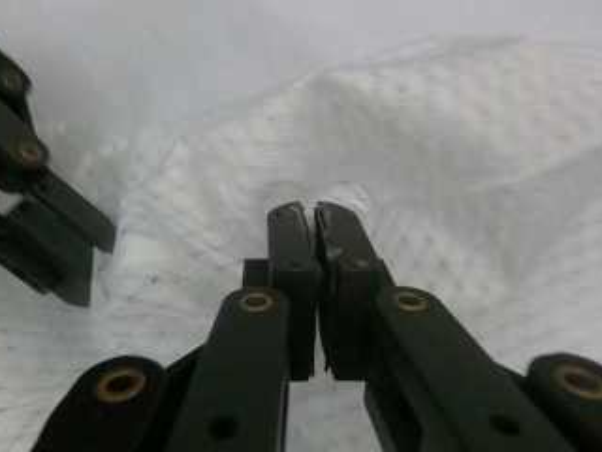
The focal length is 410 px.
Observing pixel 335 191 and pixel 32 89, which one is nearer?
pixel 335 191

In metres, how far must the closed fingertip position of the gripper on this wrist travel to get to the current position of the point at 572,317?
0.08

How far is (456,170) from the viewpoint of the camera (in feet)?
0.47

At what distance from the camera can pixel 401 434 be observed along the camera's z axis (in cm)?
6.7

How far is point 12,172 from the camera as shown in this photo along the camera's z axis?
119 mm

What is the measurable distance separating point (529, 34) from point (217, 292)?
159 mm

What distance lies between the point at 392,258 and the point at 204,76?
0.12 metres

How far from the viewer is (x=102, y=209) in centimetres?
15.4

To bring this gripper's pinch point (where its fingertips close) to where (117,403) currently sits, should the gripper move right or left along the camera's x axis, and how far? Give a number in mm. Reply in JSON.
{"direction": "left", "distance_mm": 28}

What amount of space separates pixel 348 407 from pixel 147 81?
0.16m

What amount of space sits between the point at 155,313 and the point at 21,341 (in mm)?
47

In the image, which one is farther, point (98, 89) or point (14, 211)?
point (98, 89)

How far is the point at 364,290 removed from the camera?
0.08 meters

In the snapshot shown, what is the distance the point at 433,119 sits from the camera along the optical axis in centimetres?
14.9

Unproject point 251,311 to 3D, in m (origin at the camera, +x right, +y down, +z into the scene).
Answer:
(-0.009, 0.015, 0.070)

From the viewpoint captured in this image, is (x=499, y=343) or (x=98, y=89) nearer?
(x=499, y=343)

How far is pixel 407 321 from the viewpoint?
2.67 inches

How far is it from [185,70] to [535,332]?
0.17 metres

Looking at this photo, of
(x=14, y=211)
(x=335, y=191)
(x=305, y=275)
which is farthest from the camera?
(x=335, y=191)

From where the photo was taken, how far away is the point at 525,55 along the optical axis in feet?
0.53

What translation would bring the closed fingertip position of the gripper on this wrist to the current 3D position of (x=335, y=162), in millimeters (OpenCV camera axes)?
(8, -30, 40)

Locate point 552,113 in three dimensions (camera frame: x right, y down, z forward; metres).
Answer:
(0.089, -0.040, 0.147)

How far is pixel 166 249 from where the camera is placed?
0.458ft

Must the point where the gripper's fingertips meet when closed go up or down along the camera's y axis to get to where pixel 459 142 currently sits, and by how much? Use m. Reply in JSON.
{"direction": "up", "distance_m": 0.036}

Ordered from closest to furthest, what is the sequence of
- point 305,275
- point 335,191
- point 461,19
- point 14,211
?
point 305,275 < point 14,211 < point 335,191 < point 461,19

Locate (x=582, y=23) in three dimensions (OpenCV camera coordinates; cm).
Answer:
(11.2, -8.1, 16.6)

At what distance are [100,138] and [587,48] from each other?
19.8 centimetres
